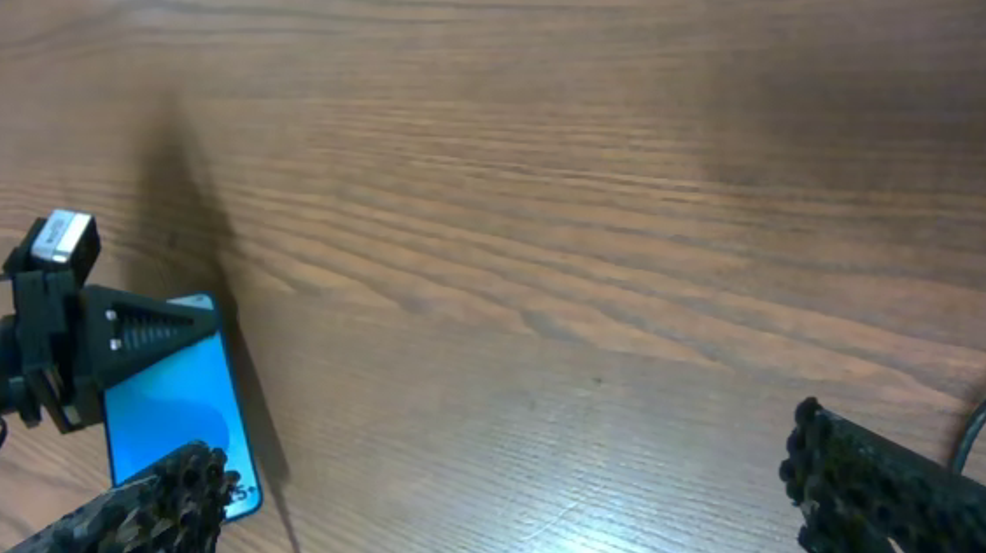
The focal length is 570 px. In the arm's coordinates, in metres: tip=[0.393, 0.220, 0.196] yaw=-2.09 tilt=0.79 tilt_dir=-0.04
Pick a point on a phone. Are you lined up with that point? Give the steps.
Phone: at (183, 412)
Spot straight below the gripper: (661, 436)
Error right in the image ≈ -0.269 m
Error up in the image ≈ 0.010 m
Image right, in the arm's axes = (cos(yaw), sin(yaw)) = (cos(-2.09), sin(-2.09)) = (-0.496, -0.868)
Image up, in the arm's axes = (-sin(yaw), cos(yaw)) = (0.868, -0.496)
Move = error right × image right + error up × image up = -0.269 × (-0.496, -0.868) + 0.010 × (0.868, -0.496) = (0.142, 0.229) m
Goal = tip + move = (0.393, 0.220) + (0.142, 0.229) = (0.535, 0.449) m
Length of the move = √(0.142² + 0.229²) = 0.269 m
Lined up (within 0.02 m)? 0.269 ≥ 0.02, so no
